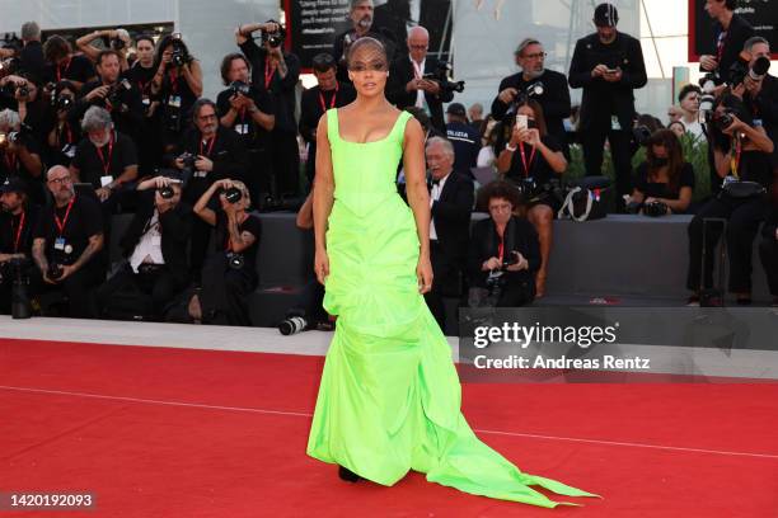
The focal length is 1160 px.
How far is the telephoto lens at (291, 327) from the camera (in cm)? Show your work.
Endpoints: (278, 330), (307, 321)
Actual span ≈ 18.2 cm
Apparent span = sqrt((307 - 278)^2 + (330 - 321)^2) = 30 px
Depth = focal length * actual span / apparent span = 1160 * 18.2 / 30 = 703.7 cm
